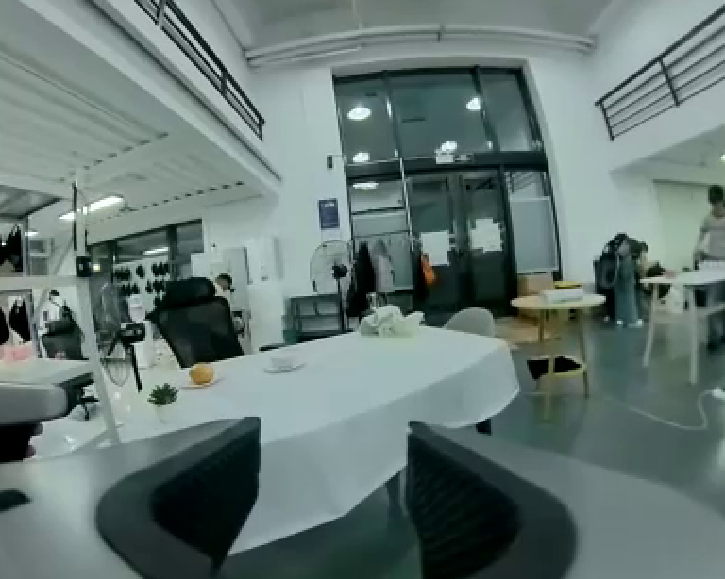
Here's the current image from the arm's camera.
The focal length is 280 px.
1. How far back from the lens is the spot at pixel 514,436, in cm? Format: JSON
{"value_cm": 144}
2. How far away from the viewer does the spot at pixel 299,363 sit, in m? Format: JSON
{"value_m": 0.91}
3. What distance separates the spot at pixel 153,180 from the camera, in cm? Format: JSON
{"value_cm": 310}
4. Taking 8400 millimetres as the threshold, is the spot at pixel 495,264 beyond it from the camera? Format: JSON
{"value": false}
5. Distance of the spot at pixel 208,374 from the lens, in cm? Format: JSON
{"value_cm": 76}
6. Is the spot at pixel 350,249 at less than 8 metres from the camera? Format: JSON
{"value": true}
